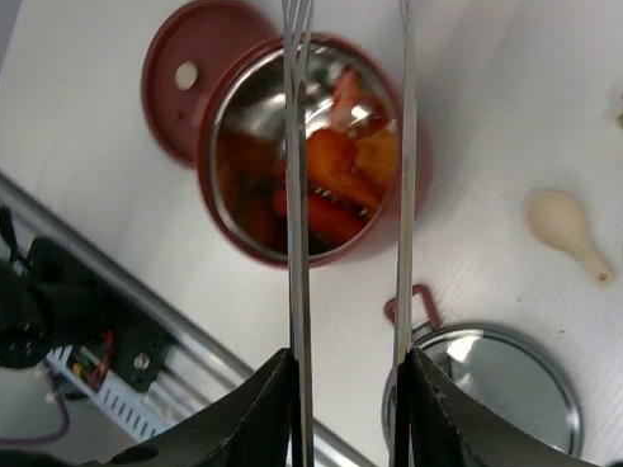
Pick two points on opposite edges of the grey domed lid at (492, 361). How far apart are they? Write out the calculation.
Actual size ~ 11.4 cm
Opposite edges: (440, 327), (580, 420)
Size in pixels = sqrt((580 - 440)**2 + (420 - 327)**2) = 168 px
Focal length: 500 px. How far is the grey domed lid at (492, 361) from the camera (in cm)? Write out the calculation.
Depth = focal length * actual size / size in pixels = 500 * 11.4 / 168 = 33.9 cm
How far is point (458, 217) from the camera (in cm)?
36.5
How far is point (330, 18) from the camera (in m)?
0.391
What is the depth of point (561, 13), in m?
0.330
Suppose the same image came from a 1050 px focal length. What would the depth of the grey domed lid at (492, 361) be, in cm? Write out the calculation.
Depth = focal length * actual size / size in pixels = 1050 * 11.4 / 168 = 71.2 cm
